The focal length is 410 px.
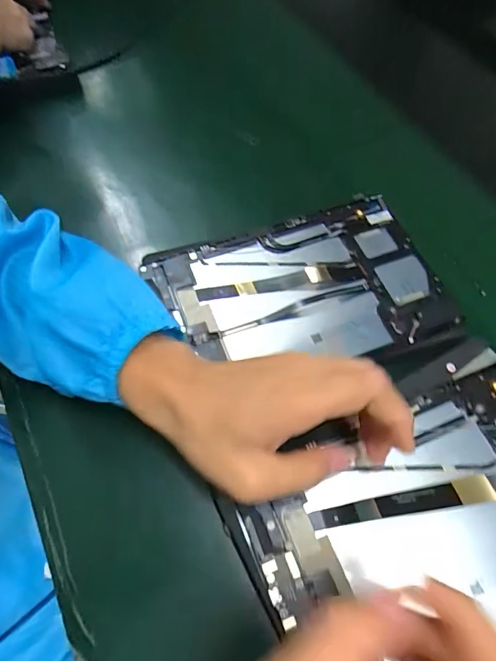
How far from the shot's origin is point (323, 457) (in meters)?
0.243

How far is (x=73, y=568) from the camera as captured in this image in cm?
28.1

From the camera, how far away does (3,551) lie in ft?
1.109

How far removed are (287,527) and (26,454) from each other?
7.90 inches

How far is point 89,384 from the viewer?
0.872 feet

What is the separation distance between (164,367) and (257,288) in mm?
125

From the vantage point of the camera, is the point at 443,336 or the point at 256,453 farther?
the point at 443,336

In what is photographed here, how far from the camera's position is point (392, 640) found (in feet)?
0.506

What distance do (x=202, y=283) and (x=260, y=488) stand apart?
185 millimetres

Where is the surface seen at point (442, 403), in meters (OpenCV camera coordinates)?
(0.146, 0.055, 0.306)

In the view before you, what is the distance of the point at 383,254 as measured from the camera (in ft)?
1.216

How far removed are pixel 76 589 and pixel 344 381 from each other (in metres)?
0.228

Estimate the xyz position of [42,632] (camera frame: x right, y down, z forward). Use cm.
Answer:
(-15.0, 22.1, 30.0)

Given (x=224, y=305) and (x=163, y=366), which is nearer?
(x=163, y=366)

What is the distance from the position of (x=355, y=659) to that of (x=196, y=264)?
290mm

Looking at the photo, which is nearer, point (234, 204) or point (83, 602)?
point (83, 602)

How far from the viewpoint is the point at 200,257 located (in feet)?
1.195

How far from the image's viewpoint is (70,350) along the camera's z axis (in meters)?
0.261

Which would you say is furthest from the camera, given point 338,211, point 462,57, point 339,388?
point 462,57

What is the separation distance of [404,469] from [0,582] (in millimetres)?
322

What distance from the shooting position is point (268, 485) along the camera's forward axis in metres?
0.232

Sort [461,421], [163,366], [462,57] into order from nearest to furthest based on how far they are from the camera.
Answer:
1. [163,366]
2. [461,421]
3. [462,57]

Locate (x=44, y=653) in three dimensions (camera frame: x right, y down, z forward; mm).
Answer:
(-147, 233, 296)
